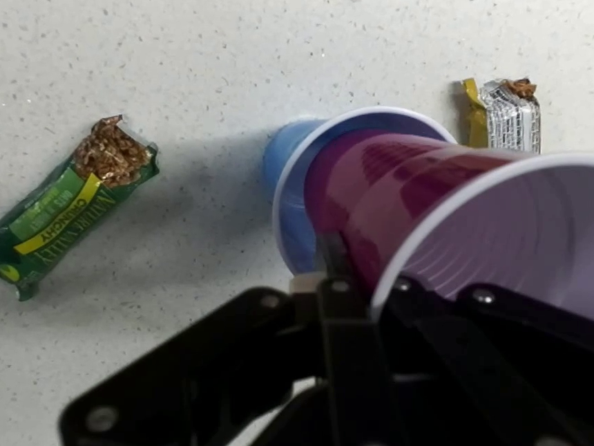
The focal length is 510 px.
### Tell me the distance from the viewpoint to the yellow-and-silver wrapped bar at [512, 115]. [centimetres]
33.5

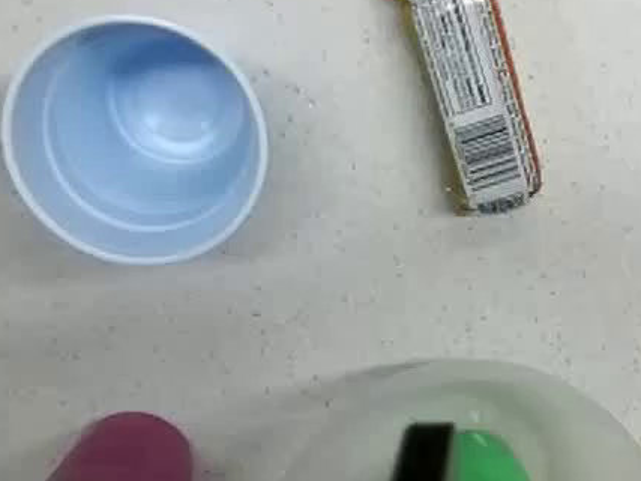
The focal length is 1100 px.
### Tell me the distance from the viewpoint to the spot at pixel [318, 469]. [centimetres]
59.0

